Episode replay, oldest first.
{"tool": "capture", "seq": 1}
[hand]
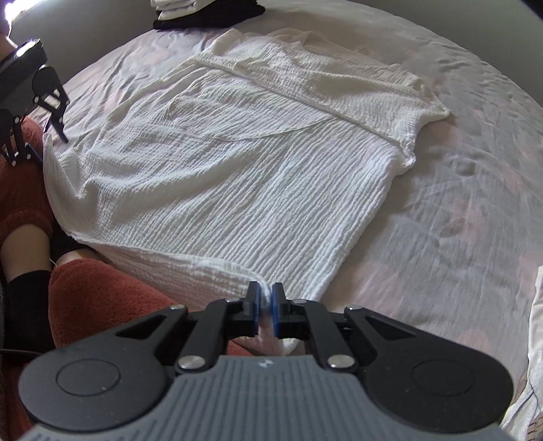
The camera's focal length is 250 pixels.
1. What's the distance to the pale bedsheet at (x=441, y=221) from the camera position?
roughly 26.5 cm
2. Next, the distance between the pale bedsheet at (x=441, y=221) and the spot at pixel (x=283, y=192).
roughly 20.3 cm
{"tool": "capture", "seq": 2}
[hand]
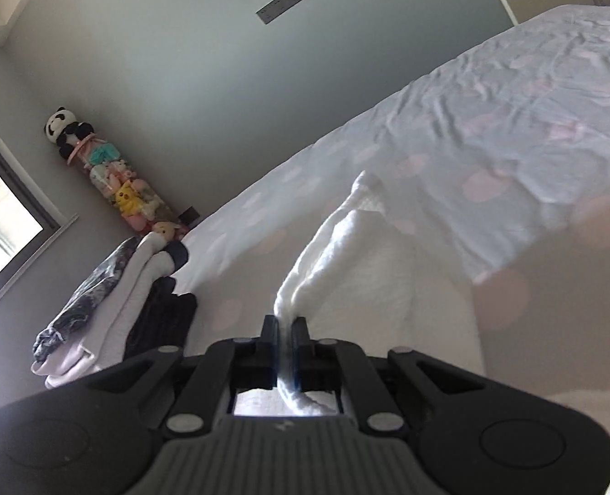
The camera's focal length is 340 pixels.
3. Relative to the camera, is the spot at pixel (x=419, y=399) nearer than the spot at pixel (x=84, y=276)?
yes
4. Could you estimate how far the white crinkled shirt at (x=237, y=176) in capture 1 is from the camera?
roughly 30.2 cm
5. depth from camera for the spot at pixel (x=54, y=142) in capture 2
roughly 165.9 cm
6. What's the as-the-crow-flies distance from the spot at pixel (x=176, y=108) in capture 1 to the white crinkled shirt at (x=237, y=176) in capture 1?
roughly 18.8 cm
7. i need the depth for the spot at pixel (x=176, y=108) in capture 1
roughly 36.7 cm
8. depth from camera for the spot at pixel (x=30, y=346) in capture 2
roughly 113.3 cm
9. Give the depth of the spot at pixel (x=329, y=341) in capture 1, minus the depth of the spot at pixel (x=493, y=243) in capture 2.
-26.6 cm
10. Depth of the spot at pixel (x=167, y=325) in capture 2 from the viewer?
roughly 58.2 cm
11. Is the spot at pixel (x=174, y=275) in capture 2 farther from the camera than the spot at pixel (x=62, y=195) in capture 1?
yes
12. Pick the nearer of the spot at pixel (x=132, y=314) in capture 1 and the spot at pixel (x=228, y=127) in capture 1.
the spot at pixel (x=132, y=314) in capture 1
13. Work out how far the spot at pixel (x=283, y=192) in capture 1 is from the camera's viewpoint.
roughly 28.8 cm
